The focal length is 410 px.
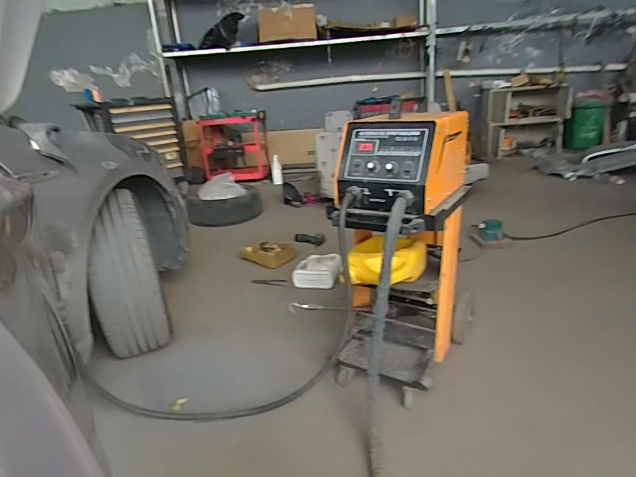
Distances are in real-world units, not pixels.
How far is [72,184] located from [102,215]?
0.211 metres

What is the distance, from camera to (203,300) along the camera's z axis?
2.090 meters

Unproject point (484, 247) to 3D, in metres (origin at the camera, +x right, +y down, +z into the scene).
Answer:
(0.995, 0.056, 2.469)

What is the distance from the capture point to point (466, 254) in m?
2.587

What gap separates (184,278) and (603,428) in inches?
78.79

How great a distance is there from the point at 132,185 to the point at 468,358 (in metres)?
1.576

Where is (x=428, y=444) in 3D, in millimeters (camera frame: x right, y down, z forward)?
(320, 597, 1197)

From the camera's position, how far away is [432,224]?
110.6 centimetres

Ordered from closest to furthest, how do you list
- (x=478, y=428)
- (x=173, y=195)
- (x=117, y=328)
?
(x=478, y=428)
(x=117, y=328)
(x=173, y=195)

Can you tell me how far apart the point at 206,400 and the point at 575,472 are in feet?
3.818

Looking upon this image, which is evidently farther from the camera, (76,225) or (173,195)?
(173,195)

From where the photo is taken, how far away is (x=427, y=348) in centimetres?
134.8

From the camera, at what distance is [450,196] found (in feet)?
4.329

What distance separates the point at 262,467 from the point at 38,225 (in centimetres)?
89.5

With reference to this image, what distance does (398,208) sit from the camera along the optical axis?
1.095 meters

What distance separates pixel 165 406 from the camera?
127.3 cm

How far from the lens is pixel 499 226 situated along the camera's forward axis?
2422 mm

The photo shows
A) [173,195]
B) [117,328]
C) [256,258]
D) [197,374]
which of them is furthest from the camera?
[256,258]

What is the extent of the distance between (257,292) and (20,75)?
1326 millimetres

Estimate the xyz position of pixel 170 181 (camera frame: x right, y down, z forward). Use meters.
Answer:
(-0.683, -0.265, 1.909)

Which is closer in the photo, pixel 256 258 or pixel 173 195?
pixel 173 195

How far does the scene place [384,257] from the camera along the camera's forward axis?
3.588ft

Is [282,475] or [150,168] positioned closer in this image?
[282,475]
